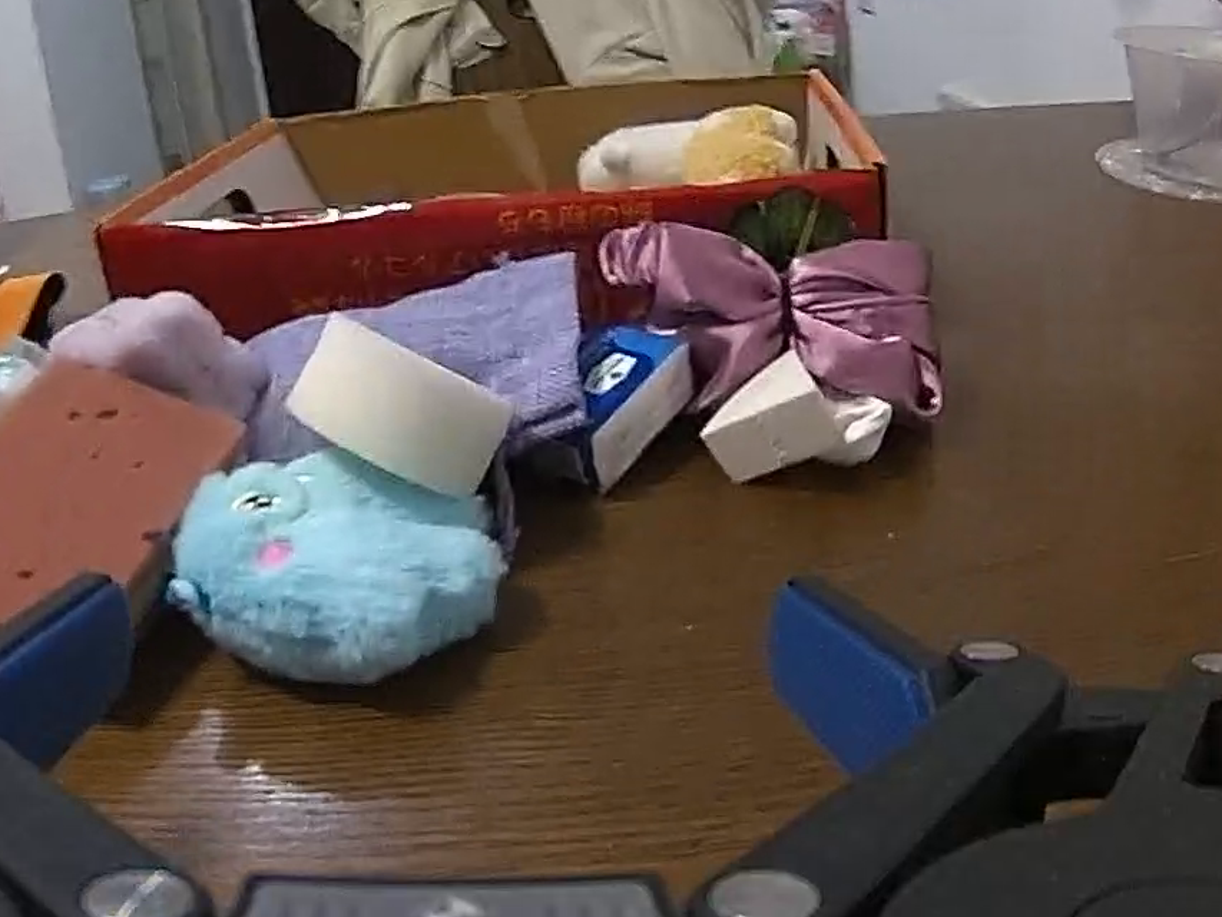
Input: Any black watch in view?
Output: No.
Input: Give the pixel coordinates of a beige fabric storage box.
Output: Beige fabric storage box not found.
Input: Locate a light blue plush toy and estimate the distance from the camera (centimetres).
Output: column 338, row 563, 26 centimeters
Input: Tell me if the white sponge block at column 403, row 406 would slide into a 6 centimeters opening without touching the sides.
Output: Yes.
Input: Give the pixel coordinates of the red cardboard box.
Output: column 453, row 219
